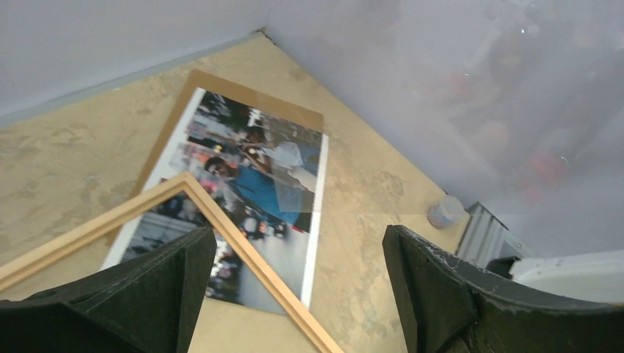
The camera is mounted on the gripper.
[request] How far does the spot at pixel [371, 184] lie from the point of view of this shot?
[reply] 0.694 m.
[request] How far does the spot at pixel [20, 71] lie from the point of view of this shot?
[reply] 0.463 m.
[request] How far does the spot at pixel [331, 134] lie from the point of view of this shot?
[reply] 0.730 m.
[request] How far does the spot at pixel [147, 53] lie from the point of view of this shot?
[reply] 0.618 m.
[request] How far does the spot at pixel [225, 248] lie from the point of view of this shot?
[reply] 0.492 m.
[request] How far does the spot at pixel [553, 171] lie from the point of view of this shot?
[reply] 0.646 m.
